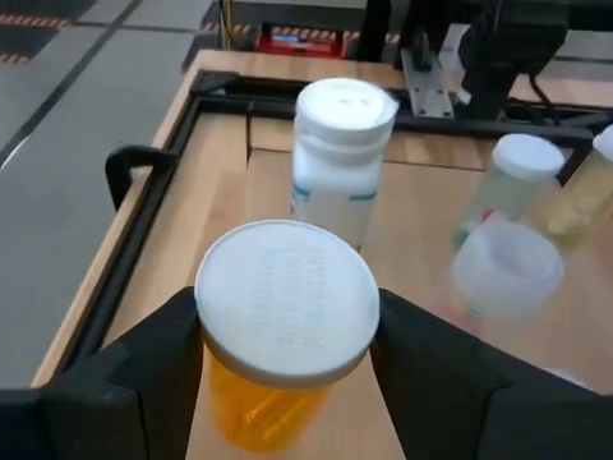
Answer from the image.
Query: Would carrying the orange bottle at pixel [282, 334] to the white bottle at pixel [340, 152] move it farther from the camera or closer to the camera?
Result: farther
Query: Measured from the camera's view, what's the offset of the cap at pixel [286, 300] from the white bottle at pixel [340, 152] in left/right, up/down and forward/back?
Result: left: 2.7 centimetres, down: 4.7 centimetres, back: 6.3 centimetres
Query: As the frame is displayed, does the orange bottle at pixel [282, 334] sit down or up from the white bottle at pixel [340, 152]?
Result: down
